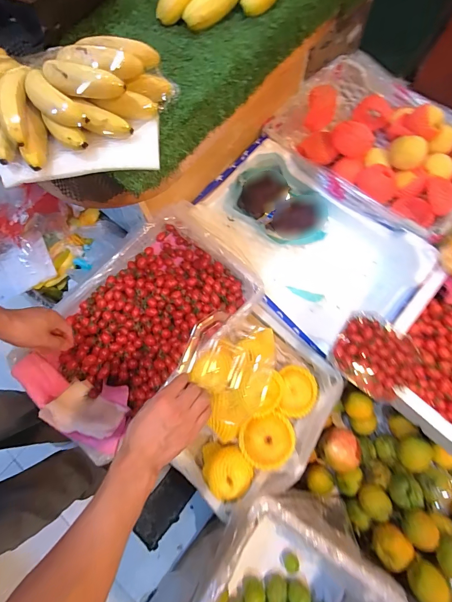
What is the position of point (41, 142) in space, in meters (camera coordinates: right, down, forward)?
(-0.206, -0.179, 0.346)

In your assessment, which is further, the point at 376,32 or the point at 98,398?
the point at 376,32

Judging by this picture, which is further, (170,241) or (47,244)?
(47,244)

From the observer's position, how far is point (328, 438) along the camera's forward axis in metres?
0.823

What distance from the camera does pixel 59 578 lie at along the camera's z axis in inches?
13.01

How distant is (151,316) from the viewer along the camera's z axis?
693 millimetres

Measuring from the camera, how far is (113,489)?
15.84 inches

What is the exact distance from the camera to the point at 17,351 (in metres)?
0.659

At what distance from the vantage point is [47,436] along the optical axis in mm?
939

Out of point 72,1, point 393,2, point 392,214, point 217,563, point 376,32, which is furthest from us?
point 376,32

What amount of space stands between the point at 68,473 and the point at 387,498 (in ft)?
2.525

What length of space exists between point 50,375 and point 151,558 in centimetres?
76.2

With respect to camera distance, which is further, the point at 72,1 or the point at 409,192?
the point at 409,192

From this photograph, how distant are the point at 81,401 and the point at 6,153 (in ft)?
1.571

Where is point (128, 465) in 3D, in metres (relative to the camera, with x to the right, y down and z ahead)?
(-0.122, 0.202, 0.426)

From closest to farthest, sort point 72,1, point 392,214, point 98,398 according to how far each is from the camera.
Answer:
point 72,1 < point 98,398 < point 392,214

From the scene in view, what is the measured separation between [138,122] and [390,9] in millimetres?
1716

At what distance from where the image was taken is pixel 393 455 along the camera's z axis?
2.779ft

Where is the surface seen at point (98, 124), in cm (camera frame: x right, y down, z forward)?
(-13.9, -19.4, 33.4)

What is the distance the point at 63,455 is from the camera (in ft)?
2.861

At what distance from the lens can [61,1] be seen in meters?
0.375

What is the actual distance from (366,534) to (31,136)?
1.021 metres

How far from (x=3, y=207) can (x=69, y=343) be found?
0.744m
